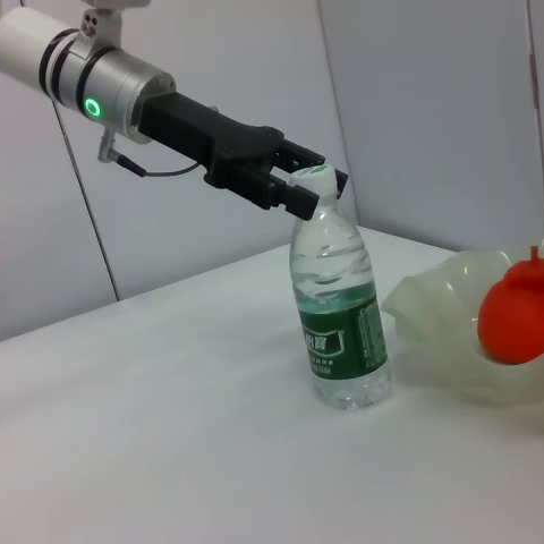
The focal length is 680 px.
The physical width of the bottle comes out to 0.06 m.
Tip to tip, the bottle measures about 0.18 m.
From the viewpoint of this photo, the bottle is 0.47 m away.
